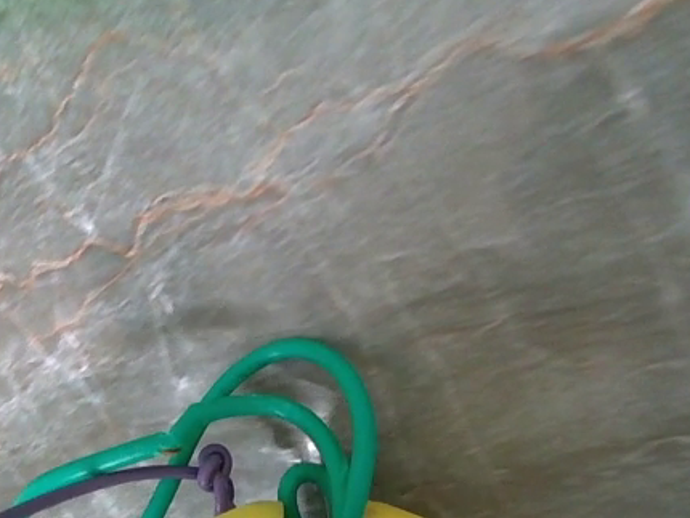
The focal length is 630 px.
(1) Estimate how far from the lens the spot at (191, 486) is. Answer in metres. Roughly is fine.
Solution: Approximately 0.11 metres.
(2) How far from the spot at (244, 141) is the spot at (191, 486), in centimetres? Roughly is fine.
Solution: Close to 6 centimetres.
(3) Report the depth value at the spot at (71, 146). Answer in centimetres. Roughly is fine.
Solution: The depth is 10 centimetres.
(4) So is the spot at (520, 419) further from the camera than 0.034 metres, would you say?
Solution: yes
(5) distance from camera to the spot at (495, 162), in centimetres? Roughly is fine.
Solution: The spot at (495, 162) sits about 8 centimetres away.
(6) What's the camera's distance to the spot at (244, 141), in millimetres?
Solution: Roughly 90 millimetres.
